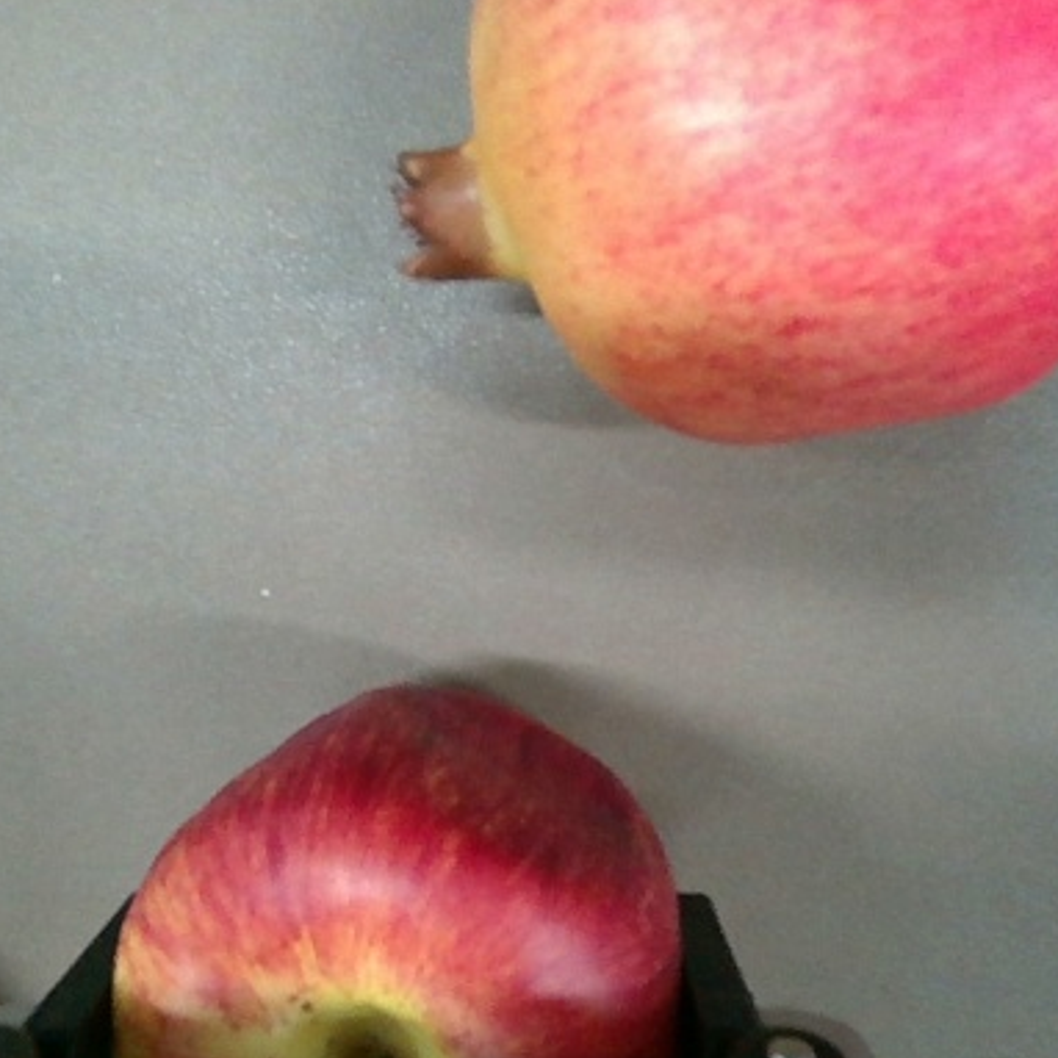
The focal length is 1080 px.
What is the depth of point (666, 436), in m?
0.17
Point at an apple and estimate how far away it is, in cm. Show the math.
Pixel: (400, 959)
Endpoints: (117, 954), (679, 954)
Apparent size = 679 − 117 = 562 px
Physical size ≈ 6.6 cm
Distance = focal length × physical size / apparent size = 1080 × 6.6 / 562 = 12.7 cm
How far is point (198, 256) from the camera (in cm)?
17.1
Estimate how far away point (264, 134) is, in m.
0.17
